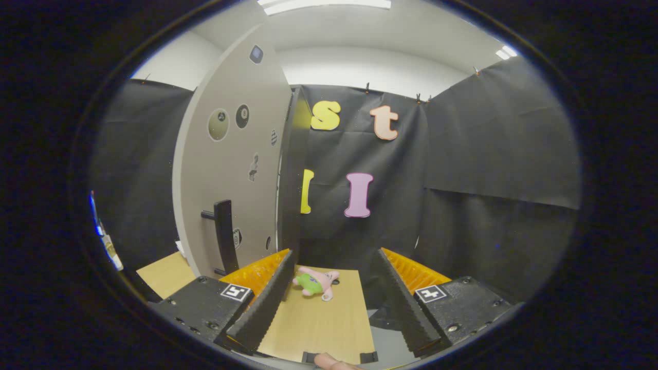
Operator: Let me know whether the spot at pixel (369, 266) is farther from the camera than 20 in. Reply YES or NO.
Robot: YES
Operator: Now determine: the spot at pixel (292, 66) or the spot at pixel (349, 307), which is farther from the camera?
Robot: the spot at pixel (292, 66)
Operator: Distance of the spot at pixel (334, 201) from the lens? Use inches.
Robot: 40.2 in
Operator: Please report the distance between the lens and the spot at pixel (321, 146). Use inches.
Robot: 39.4 in
Operator: Compute the depth of the spot at pixel (313, 306) in camera coordinates. Use inches.
Robot: 21.1 in
Operator: Looking at this photo, what's the depth of the spot at pixel (310, 225)? Use inches.
Robot: 40.8 in
